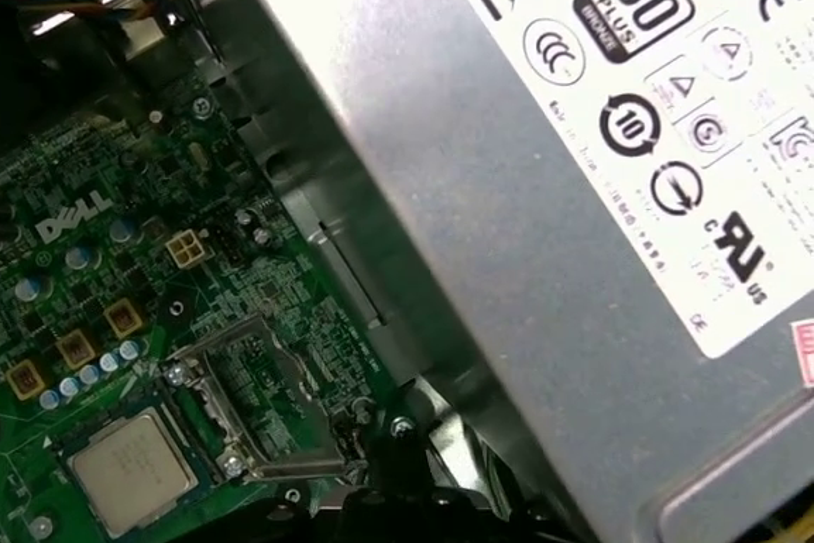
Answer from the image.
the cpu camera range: 7 inches
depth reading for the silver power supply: 2 inches
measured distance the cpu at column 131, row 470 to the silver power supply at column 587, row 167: 7 inches
